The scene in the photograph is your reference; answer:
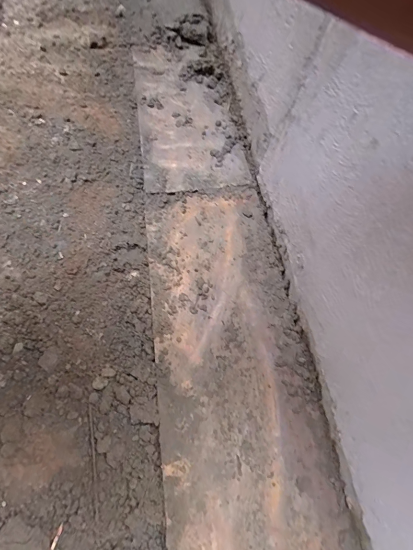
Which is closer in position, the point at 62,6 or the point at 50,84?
the point at 50,84

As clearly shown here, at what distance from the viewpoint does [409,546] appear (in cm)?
31.8

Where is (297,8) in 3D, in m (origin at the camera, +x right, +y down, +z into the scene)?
(0.135, -0.395, 0.458)

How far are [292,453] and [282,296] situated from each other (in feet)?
0.816

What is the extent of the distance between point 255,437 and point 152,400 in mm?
168

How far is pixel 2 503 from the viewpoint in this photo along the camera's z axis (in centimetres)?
41.9

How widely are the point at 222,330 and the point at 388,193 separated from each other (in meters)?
0.328

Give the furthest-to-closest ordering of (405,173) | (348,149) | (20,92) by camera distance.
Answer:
(20,92)
(348,149)
(405,173)

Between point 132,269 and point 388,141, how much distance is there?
17.99 inches

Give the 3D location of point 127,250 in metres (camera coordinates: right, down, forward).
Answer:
(-0.158, -0.050, 0.621)

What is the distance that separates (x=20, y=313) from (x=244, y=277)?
405mm

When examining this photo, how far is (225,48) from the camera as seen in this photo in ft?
3.020

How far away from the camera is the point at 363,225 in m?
0.345

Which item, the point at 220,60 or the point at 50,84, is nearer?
the point at 50,84

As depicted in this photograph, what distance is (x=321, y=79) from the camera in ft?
1.348

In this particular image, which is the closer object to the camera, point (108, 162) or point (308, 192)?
point (308, 192)

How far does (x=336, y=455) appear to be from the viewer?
1.487 ft

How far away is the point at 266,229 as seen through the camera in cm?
63.3

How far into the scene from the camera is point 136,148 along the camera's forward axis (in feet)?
2.427

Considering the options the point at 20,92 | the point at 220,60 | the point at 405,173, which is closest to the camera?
the point at 405,173

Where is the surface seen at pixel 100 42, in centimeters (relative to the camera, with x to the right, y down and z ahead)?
(-33.2, -72.8, 96.7)

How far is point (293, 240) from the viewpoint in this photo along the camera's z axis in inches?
20.24

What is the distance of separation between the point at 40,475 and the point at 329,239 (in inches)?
20.74
